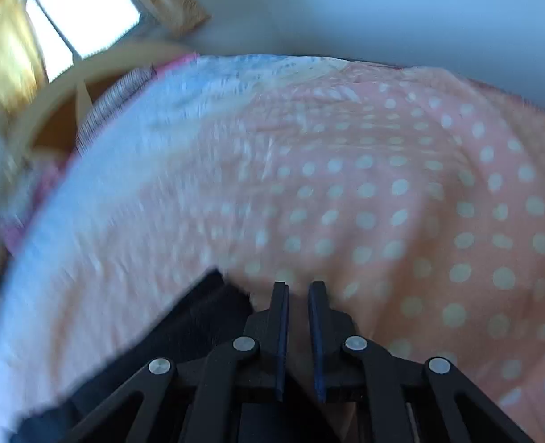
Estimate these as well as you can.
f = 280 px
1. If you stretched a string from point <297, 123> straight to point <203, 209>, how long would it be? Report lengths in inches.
4.3
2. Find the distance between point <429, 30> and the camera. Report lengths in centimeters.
74.4
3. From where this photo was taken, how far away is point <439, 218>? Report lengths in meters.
0.107
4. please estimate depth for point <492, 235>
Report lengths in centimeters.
9.2
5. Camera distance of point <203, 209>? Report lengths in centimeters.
21.8
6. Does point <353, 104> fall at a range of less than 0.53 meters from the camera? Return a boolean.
true
